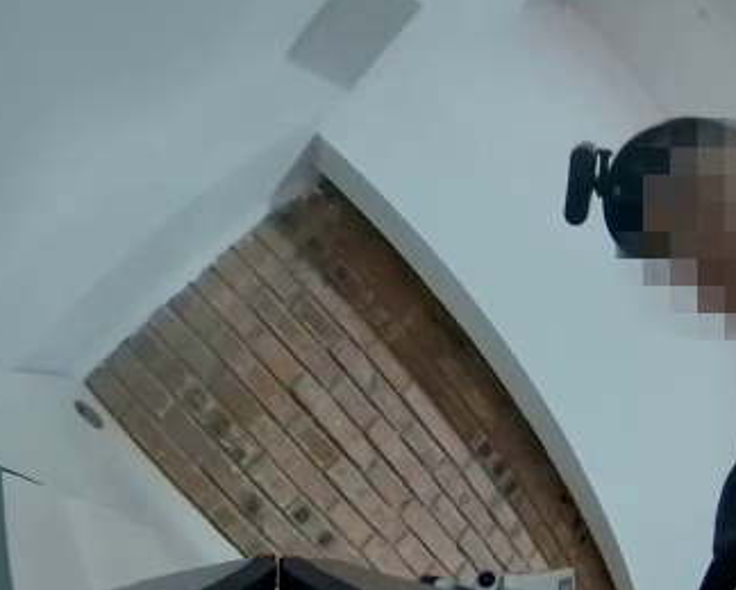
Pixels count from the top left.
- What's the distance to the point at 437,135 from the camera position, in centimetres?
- 78.1 centimetres
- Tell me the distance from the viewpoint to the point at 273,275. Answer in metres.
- 0.717 metres
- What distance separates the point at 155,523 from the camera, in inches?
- 13.7 inches
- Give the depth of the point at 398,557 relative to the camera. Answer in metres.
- 0.633 metres
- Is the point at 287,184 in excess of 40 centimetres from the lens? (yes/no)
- yes
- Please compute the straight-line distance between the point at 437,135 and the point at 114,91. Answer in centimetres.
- 62.4 centimetres
